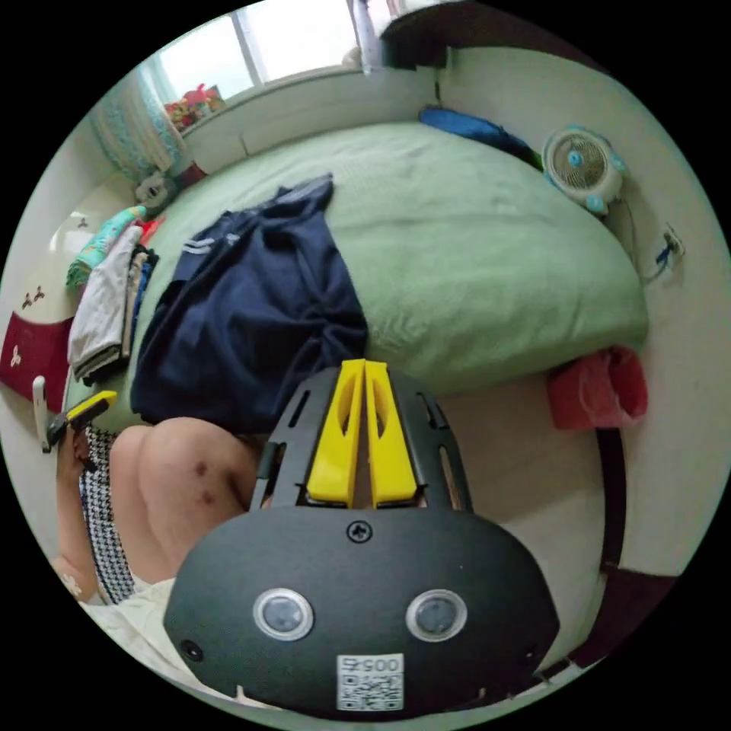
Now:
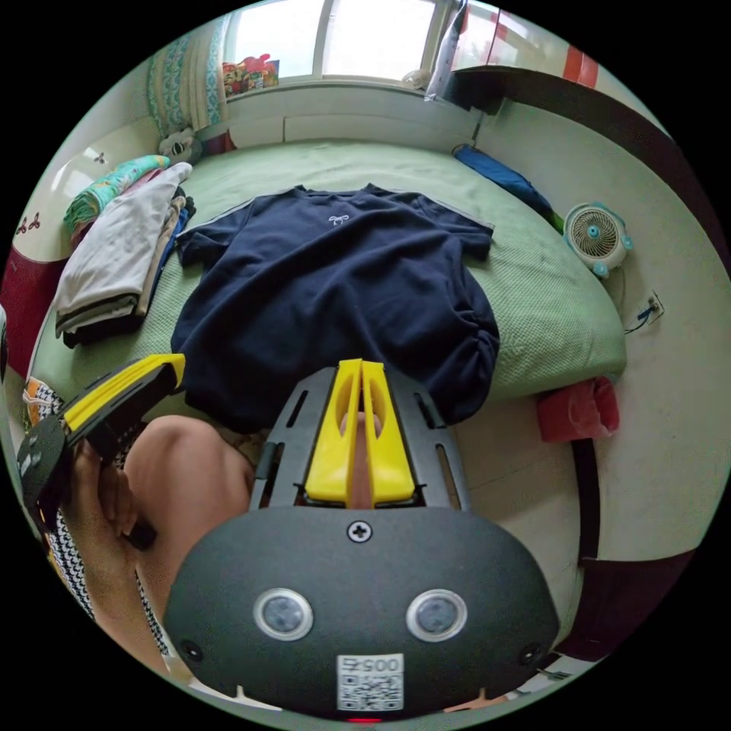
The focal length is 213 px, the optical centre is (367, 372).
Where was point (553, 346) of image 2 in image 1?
[498, 317]
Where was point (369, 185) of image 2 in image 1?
[282, 191]
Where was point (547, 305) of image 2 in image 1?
[490, 260]
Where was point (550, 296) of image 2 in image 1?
[500, 247]
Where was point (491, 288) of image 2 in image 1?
[384, 263]
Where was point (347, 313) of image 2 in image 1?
[218, 341]
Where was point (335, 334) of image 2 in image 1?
[214, 361]
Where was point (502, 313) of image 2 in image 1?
[392, 291]
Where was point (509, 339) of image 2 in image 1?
[401, 323]
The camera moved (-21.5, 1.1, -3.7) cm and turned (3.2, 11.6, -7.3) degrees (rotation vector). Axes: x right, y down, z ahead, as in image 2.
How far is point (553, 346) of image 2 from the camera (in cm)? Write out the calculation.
In image 1: (498, 317)
Lens distortion: too large to triangulate
Depth by eye ≈ 29.0 cm
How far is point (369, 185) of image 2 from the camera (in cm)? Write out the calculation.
In image 1: (282, 191)
Lens distortion: too large to triangulate
Depth by eye ≈ 37.7 cm
